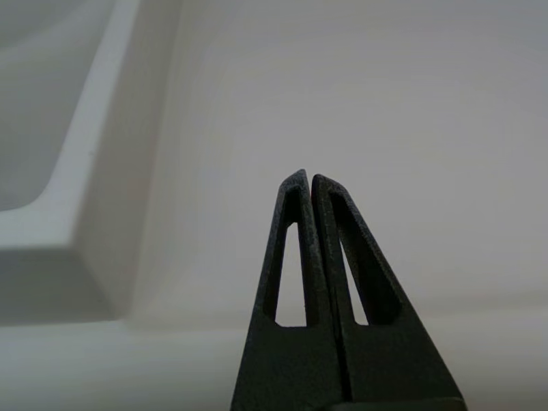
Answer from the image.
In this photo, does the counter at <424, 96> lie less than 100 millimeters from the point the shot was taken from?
nope
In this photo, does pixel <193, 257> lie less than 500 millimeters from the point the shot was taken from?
yep
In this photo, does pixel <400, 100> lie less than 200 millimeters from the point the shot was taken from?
nope
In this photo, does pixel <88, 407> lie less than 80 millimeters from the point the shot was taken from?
nope
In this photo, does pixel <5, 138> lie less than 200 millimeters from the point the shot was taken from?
nope
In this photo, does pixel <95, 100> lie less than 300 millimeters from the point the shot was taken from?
yep
